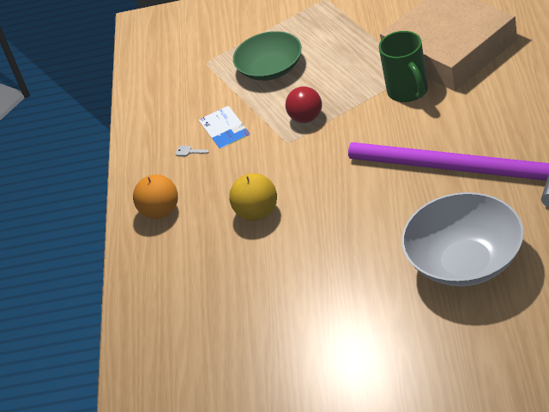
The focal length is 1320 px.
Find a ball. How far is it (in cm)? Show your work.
Position in the image: (304, 105)
Opposite edges: (303, 87), (303, 123)
Apparent span = 123 - 87 = 36 px
True span: about 5.5 cm
Depth = focal length * true span / apparent span = 1320 * 5.5 / 36 = 201.7 cm
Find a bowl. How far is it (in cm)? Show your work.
Position in the image: (462, 239)
Opposite edges: (401, 239), (521, 239)
Apparent span = 521 - 401 = 120 px
True span: about 15.8 cm
Depth = focal length * true span / apparent span = 1320 * 15.8 / 120 = 173.8 cm
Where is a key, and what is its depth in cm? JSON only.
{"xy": [189, 150], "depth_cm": 205.6}
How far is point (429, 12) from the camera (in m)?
2.107
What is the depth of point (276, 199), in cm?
190.3
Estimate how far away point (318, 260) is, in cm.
184.0
